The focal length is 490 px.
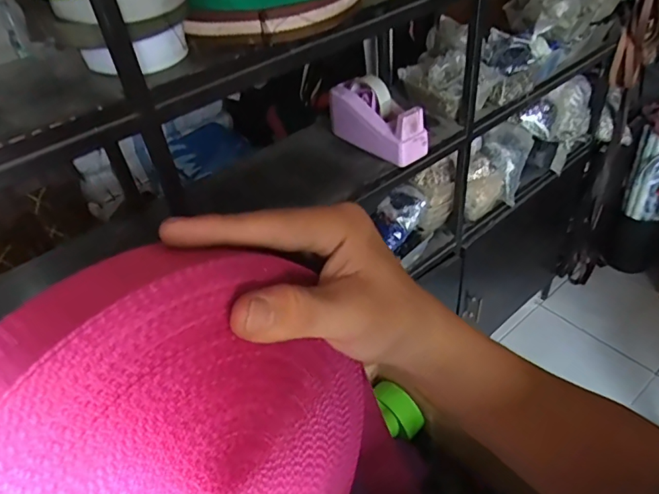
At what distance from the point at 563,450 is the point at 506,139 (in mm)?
979

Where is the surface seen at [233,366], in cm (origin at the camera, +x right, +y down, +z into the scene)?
(-3.6, 4.5, 18.6)

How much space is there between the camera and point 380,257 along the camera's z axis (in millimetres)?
228

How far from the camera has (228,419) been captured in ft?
0.61

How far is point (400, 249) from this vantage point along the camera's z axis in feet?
3.34

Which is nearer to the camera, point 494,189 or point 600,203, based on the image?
point 494,189

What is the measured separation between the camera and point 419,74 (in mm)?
961

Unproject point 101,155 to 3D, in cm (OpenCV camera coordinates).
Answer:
(-104.0, -41.9, 225.4)

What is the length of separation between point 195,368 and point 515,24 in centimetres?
116.0

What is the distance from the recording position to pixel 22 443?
0.456 feet

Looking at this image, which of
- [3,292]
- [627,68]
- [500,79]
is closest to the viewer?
[3,292]

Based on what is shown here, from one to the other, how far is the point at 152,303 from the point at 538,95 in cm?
112.8

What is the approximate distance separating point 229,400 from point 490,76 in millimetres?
917

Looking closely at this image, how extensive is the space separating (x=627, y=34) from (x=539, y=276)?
2.877 ft

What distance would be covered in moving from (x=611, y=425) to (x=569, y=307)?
164.8cm

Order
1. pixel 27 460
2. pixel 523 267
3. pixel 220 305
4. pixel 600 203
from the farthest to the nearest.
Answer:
pixel 523 267 > pixel 600 203 > pixel 220 305 > pixel 27 460

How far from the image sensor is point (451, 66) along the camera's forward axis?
0.98 metres

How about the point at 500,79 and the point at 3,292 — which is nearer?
the point at 3,292

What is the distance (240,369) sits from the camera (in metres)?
0.19

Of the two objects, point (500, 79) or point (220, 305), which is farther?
point (500, 79)

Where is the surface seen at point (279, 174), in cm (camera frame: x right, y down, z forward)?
(-8.3, -12.1, 82.0)

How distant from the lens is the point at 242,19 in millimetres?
562

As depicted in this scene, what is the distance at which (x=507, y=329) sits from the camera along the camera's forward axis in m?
1.86
